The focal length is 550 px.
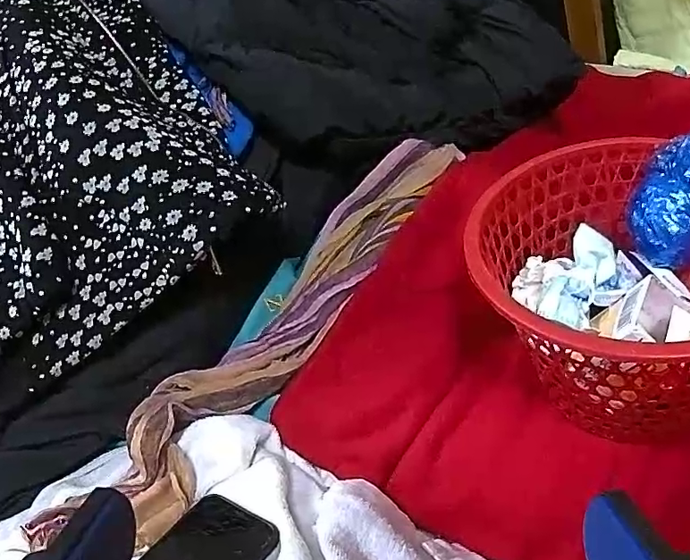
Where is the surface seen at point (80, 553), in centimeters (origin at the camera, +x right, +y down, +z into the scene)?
(-4.8, 4.7, 8.1)

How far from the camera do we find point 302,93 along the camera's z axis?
514 mm

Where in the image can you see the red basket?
[639,370]

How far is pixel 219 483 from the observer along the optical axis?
15.78 inches

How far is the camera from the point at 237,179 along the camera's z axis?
431 mm

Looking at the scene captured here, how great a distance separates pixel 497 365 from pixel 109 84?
420 millimetres

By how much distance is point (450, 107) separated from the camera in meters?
0.62

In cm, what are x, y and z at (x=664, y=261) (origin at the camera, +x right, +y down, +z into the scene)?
(22.8, -1.9, 34.6)

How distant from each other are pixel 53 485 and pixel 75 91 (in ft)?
1.14

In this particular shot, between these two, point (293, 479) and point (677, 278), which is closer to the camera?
point (677, 278)

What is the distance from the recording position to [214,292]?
49.8 centimetres

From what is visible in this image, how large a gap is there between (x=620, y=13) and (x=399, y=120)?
87.0 cm

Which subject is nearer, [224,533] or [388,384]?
[224,533]

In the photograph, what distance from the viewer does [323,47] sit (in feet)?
1.89

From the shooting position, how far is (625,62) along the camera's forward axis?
0.92 meters

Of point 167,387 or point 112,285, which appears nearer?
point 112,285

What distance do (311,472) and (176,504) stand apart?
11.7 centimetres

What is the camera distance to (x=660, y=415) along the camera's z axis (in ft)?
0.97
